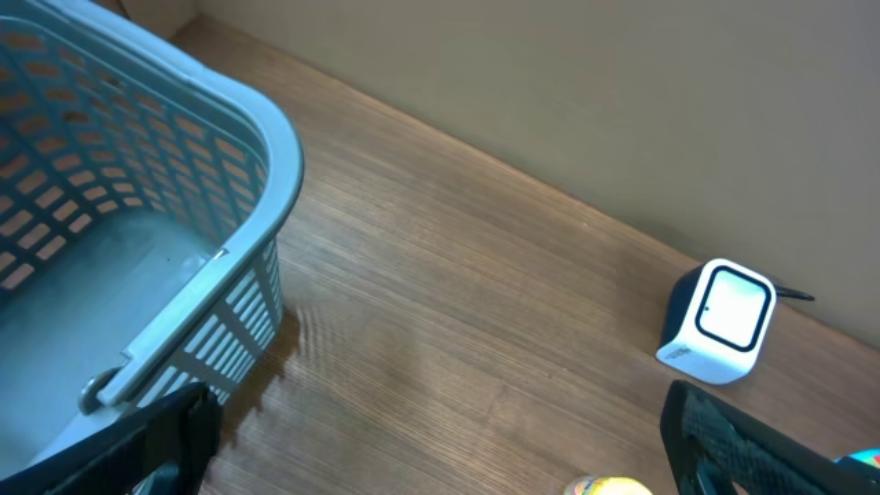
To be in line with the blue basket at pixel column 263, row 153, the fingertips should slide 11 centimeters left.
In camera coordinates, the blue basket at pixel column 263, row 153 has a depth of 27 centimeters.
